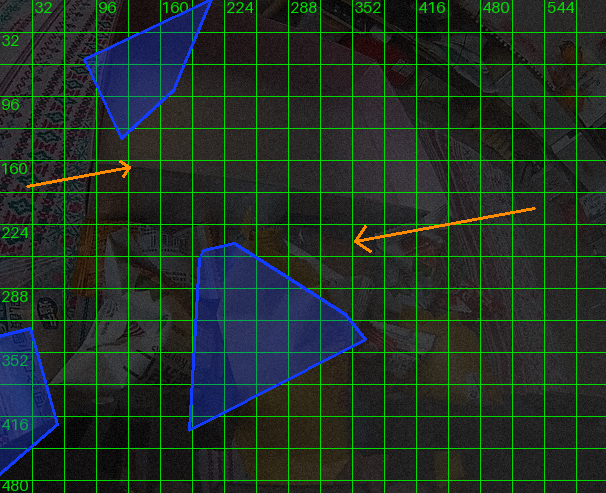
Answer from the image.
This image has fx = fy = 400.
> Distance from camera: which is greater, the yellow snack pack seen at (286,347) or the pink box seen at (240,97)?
the pink box
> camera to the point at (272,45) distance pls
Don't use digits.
thirteen inches
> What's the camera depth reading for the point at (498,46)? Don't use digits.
forty-six inches
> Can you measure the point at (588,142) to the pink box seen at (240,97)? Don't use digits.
sixty-eight inches
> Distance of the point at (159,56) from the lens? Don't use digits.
eleven inches
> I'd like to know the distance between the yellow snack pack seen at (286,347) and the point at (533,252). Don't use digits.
sixty-one inches
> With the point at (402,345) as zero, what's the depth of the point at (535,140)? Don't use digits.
fifty-one inches
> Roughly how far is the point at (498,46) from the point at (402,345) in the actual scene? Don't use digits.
fifty-five inches
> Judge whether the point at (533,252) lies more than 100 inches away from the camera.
no
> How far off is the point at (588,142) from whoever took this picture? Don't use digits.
fifty-four inches
